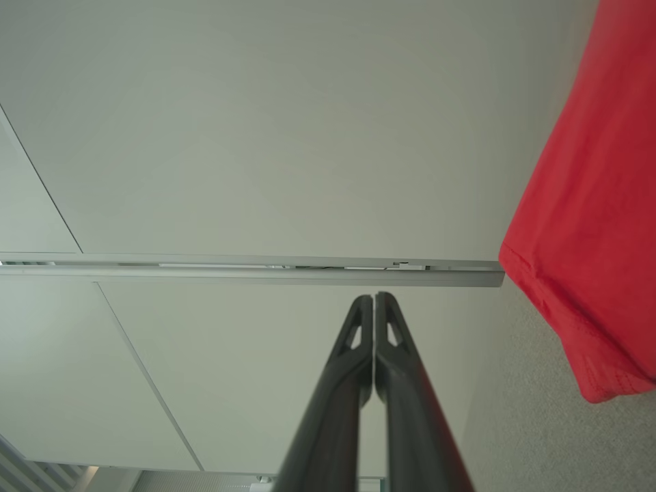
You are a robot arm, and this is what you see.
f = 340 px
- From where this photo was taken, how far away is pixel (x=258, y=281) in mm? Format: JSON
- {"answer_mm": 840}
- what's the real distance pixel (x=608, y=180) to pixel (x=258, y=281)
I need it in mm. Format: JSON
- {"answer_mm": 764}
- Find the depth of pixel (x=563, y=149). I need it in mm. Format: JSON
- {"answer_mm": 184}
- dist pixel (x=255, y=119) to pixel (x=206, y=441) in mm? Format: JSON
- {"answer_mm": 1100}
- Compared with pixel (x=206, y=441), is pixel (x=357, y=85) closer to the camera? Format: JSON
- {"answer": true}
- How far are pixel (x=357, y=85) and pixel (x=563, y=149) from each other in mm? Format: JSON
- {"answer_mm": 487}
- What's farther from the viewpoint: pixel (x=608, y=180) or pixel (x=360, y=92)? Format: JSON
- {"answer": "pixel (x=360, y=92)"}
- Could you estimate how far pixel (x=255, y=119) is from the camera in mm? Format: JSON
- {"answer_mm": 663}
